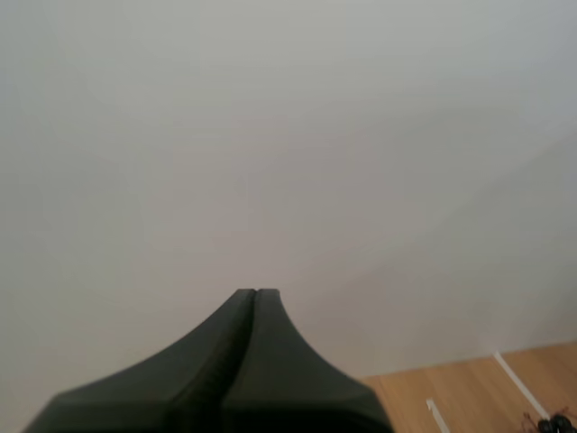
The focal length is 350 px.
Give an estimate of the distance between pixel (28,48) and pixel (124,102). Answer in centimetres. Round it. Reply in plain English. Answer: As the crow flies, pixel (28,48) to pixel (124,102) is 8 centimeters.
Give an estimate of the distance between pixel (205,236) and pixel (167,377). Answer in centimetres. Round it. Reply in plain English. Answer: As the crow flies, pixel (205,236) to pixel (167,377) is 35 centimeters.
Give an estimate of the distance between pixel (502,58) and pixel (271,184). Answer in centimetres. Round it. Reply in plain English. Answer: As the crow flies, pixel (502,58) to pixel (271,184) is 28 centimeters.
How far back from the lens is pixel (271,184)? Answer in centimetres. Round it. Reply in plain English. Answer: In camera coordinates, pixel (271,184) has a depth of 38 centimeters.
